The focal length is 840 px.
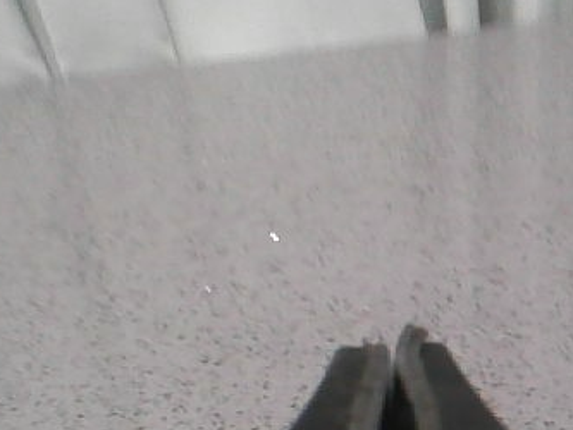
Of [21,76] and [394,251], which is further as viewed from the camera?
[21,76]

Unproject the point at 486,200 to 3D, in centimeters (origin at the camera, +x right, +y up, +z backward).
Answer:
(10.3, 0.8, -42.8)

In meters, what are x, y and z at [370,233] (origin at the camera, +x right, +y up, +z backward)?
(0.042, -0.009, -0.416)

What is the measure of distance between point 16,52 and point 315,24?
0.727 ft

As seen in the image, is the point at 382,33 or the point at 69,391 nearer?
the point at 69,391

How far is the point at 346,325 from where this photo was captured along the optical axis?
354mm

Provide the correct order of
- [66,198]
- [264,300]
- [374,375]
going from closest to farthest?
1. [374,375]
2. [264,300]
3. [66,198]

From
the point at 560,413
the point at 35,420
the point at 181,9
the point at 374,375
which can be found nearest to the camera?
the point at 374,375

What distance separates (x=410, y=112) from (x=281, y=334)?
0.228 m

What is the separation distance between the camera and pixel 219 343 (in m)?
0.357

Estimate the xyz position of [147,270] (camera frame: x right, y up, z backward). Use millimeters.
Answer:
(-66, -27, -414)

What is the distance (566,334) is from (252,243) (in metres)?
0.164

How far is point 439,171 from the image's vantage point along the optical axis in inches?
18.20

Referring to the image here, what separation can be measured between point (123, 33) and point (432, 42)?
0.765 ft

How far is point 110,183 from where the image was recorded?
50.2 centimetres

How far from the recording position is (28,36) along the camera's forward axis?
2.128 feet

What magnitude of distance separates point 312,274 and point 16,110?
320 mm

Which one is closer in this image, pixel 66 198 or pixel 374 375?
pixel 374 375

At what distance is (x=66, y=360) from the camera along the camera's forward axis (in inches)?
14.30

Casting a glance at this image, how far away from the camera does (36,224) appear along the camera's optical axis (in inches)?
18.55

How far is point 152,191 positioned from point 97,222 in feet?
0.124

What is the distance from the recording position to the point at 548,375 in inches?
12.17

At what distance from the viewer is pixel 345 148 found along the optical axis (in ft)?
1.646
